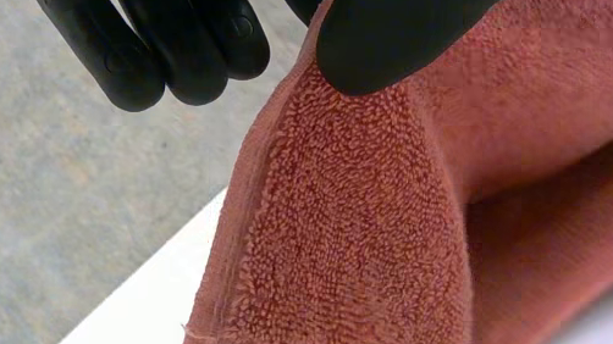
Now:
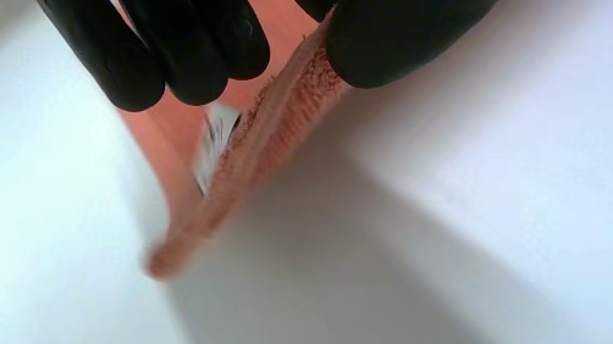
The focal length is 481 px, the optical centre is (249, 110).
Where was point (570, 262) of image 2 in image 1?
out of view
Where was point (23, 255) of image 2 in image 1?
out of view
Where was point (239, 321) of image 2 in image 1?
out of view
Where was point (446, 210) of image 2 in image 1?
out of view
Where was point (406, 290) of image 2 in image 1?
out of view
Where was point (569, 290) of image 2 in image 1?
out of view
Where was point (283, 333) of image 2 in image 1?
out of view
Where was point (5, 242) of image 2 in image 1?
out of view
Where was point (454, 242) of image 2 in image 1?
out of view
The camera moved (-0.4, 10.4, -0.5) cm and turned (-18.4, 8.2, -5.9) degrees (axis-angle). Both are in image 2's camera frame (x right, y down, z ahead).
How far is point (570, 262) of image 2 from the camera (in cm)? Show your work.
In image 1: out of view, so can't triangulate
Depth by eye ≈ 18.8 cm
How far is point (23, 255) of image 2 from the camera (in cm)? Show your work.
In image 1: out of view, so can't triangulate
Depth by eye ≈ 31.6 cm
